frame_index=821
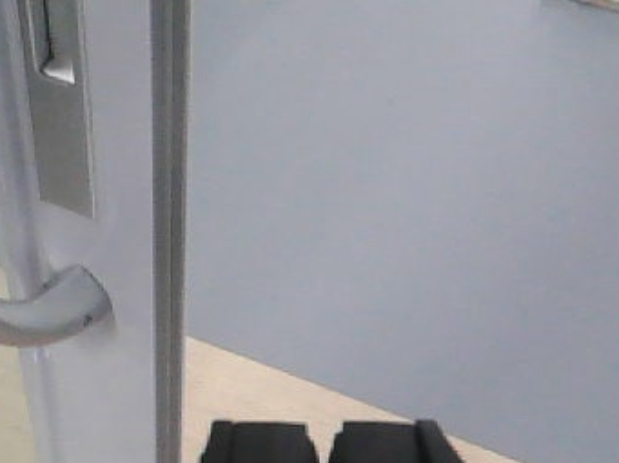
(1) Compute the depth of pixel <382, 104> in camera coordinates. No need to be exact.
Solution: ~197cm
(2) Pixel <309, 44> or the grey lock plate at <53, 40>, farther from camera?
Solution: pixel <309, 44>
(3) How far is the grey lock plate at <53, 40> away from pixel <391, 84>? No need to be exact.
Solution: ~177cm
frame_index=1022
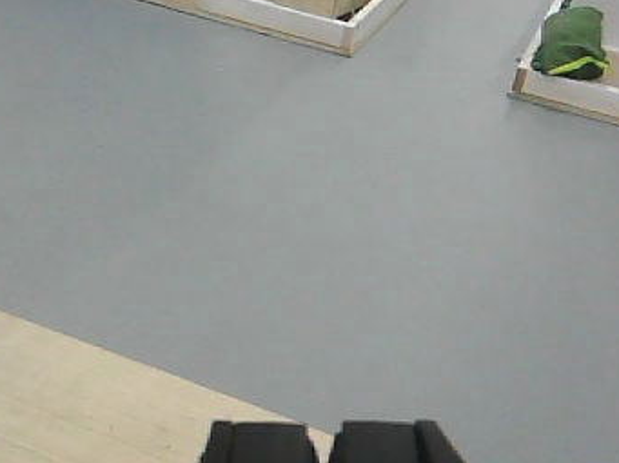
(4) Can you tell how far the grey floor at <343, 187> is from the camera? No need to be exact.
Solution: ~214cm
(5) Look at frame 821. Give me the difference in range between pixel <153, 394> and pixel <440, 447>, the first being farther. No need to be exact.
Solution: ~37cm
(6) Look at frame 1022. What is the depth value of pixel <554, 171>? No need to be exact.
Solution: ~235cm
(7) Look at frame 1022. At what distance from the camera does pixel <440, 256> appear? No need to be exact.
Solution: ~195cm
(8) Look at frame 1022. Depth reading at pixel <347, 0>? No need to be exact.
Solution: ~290cm
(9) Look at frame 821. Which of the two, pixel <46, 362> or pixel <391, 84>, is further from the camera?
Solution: pixel <391, 84>
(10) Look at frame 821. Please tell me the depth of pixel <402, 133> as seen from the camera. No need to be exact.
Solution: ~190cm
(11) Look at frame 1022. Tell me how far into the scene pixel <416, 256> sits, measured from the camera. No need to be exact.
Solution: ~194cm
